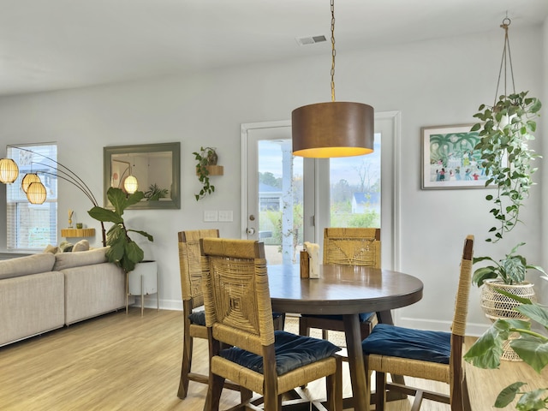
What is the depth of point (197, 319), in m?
2.60
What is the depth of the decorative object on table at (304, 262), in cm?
244.9
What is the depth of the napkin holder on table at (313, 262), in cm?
243.0
